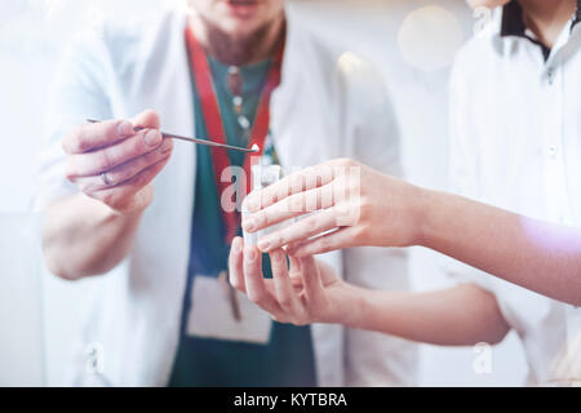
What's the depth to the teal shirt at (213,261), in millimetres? 993 millimeters
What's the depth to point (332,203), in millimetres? 763 millimeters
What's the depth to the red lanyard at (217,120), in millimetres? 985 millimeters
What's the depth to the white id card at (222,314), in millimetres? 994 millimeters
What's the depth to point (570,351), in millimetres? 924 millimeters
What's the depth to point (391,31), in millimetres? 980 millimeters
